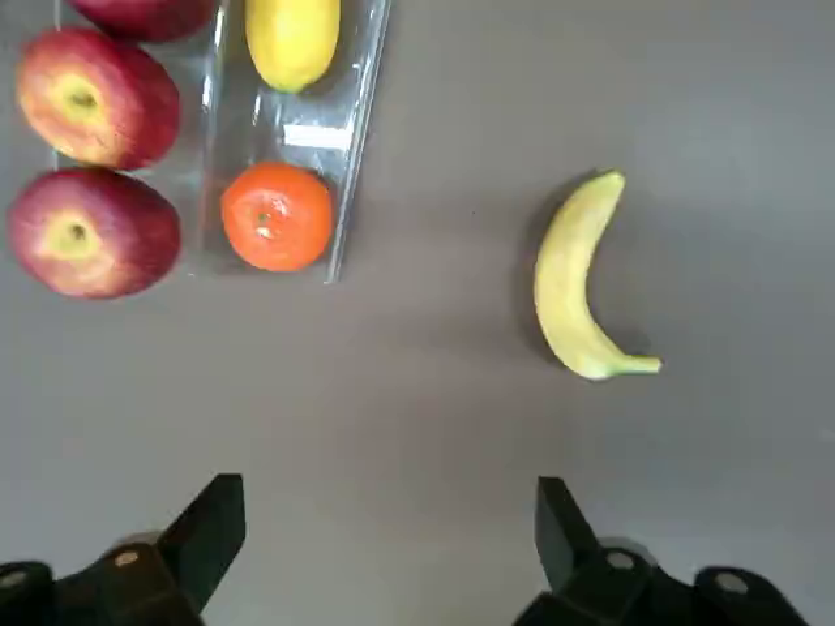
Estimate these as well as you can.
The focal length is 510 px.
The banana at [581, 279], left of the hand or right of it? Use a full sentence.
With the gripper as reference, the banana at [581, 279] sits to the right.
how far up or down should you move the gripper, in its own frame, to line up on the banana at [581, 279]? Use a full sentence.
The up/down offset of the banana at [581, 279] from the tool axis, in gripper coordinates, is 5.1 cm up.
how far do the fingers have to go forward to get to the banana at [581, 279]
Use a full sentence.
In the pointing direction, the distance still to close between the jaws and the banana at [581, 279] is 25.3 cm.
